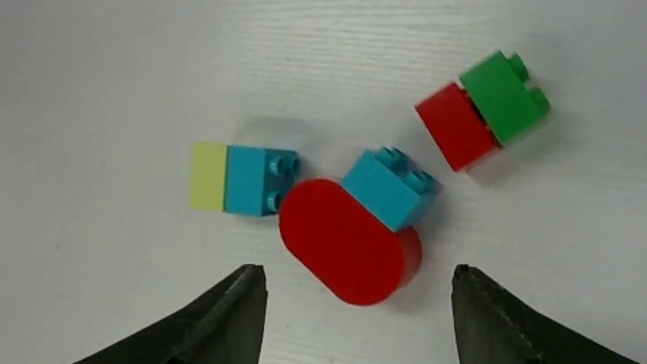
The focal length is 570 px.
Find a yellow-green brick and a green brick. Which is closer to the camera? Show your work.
Yellow-green brick: at (208, 170), depth ≈ 26.5 cm
Green brick: at (511, 106), depth ≈ 21.7 cm
Compare the depths: 21.7 < 26.5
Answer: green brick
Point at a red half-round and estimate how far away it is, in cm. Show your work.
Position in the image: (353, 254)
Endpoints: (283, 207), (407, 282)
Span in the image = √((407 - 283)² + (282 - 207)²) = 145 px
Physical span ≈ 6.3 cm
Distance from the camera = focal length · physical span / span in the image = 570 · 6.3 / 145 = 24.8 cm
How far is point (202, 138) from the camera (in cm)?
30.1
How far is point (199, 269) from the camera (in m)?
0.31
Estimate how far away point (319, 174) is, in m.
0.28
